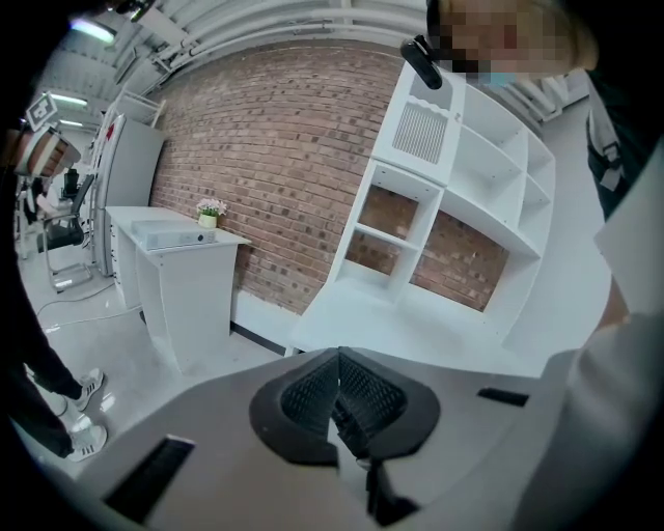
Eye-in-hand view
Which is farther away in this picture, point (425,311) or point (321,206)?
point (321,206)

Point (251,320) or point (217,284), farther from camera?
point (251,320)

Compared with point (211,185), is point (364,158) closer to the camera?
yes

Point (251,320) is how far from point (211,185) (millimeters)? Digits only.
961

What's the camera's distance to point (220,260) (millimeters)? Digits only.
663

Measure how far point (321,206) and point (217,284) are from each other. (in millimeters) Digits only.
666

